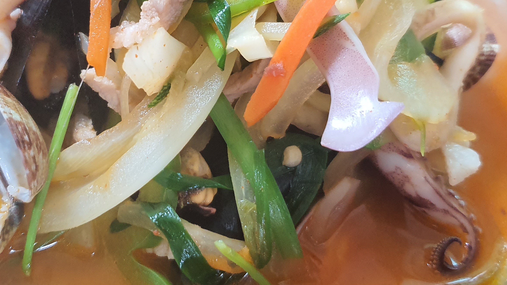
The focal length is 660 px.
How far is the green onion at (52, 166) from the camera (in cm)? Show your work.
Endpoints: (74, 83), (23, 271)
Real size ≈ 4.2 cm
Size in the image = √((74 − 23)² + (271 − 83)²) = 195 px
Distance from the camera = focal length × real size / size in the image = 660 × 4.2 / 195 = 14.2 cm
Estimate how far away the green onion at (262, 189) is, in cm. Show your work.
Endpoints: (219, 96), (269, 259)
Real size ≈ 3.7 cm
Size in the image = √((269 − 219)² + (259 − 96)²) = 170 px
Distance from the camera = focal length × real size / size in the image = 660 × 3.7 / 170 = 14.4 cm
